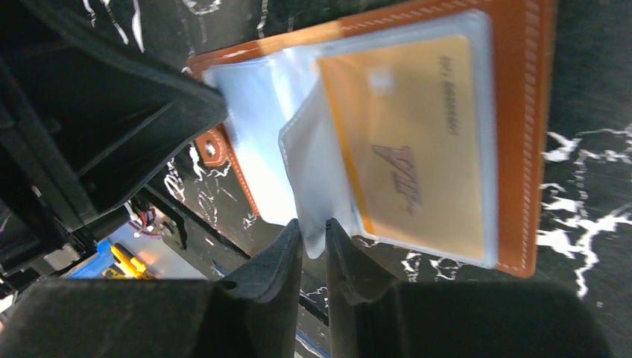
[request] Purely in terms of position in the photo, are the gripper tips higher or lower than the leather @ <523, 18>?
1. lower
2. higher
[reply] 1.
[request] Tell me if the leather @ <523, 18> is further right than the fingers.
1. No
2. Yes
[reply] 2.
